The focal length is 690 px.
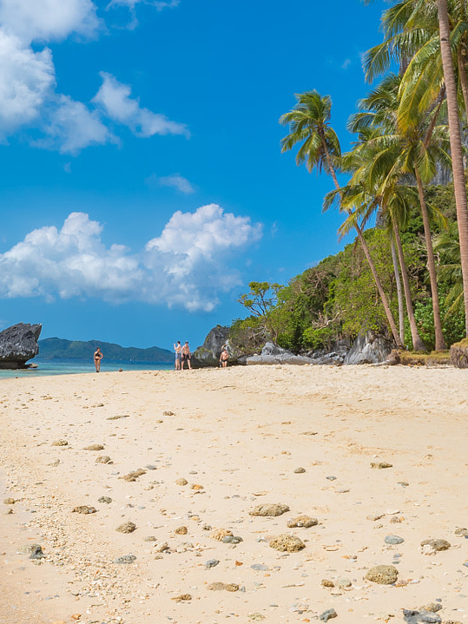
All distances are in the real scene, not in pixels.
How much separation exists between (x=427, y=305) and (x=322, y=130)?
43.0ft

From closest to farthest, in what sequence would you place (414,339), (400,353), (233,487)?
1. (233,487)
2. (400,353)
3. (414,339)

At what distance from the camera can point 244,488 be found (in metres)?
8.08

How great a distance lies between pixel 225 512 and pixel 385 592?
247cm

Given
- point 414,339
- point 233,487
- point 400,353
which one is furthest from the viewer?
point 414,339

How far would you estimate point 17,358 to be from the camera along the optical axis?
190 feet

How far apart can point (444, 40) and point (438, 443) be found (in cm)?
1679

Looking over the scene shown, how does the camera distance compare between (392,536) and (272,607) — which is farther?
(392,536)

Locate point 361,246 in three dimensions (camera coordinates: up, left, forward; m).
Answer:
(3.87, -7.73, 44.60)

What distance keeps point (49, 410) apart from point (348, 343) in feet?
130

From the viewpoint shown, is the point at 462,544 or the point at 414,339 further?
the point at 414,339

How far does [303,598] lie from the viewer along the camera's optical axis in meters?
5.13

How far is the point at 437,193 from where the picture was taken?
5596 centimetres

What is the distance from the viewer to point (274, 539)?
20.4 ft

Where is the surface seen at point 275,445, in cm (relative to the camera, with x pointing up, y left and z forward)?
(-207, -60, 1051)

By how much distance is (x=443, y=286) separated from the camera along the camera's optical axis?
45.3 m

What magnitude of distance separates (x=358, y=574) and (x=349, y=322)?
4325cm

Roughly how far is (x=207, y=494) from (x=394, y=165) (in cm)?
2744

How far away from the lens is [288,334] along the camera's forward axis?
5955 centimetres

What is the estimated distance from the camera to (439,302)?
43546 mm

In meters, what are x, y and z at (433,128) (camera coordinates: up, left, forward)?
(9.22, -10.02, 37.69)

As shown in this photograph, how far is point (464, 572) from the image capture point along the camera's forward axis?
5290mm
